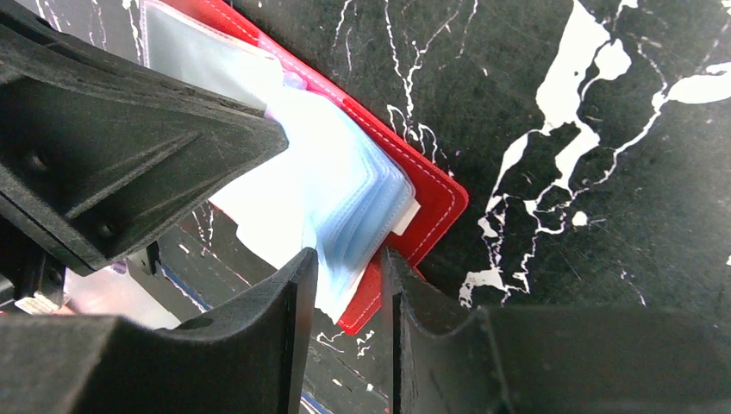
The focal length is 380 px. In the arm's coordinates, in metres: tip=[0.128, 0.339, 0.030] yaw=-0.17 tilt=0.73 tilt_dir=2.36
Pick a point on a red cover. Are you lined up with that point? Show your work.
Red cover: pixel (440, 193)
Spot straight below the gripper: (348, 253)
Gap right in the picture ≈ 0.030 m
Gap up in the picture ≈ 0.031 m
Picture right, in the arm's axes = (cos(yaw), sin(yaw)) = (cos(-0.17), sin(-0.17)) = (0.986, -0.169)
Picture up, in the arm's axes = (-sin(yaw), cos(yaw)) = (0.169, 0.986)
Move = gap right × picture right + gap up × picture up = 0.030 × (0.986, -0.169) + 0.031 × (0.169, 0.986) = (0.035, 0.025) m
New position = tip + move = (0.128, 0.339) + (0.035, 0.025) = (0.163, 0.364) m
Length of the move = √(0.035² + 0.025²) = 0.043 m
Lined up (within 0.02 m)? 0.043 ≥ 0.02, so no
